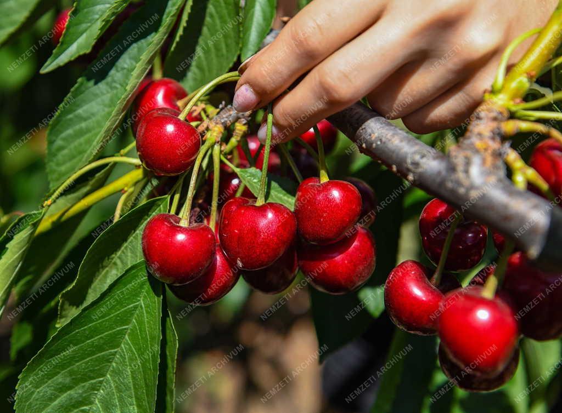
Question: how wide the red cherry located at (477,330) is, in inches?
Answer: 1.0in

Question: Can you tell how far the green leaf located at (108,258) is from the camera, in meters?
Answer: 0.327m

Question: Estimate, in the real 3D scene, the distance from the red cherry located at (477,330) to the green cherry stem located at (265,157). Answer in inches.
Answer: 4.0in

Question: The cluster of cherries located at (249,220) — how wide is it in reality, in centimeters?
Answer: 9.2cm

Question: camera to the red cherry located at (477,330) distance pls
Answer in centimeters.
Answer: 24.4cm

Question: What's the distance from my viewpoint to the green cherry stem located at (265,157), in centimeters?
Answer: 30.7cm

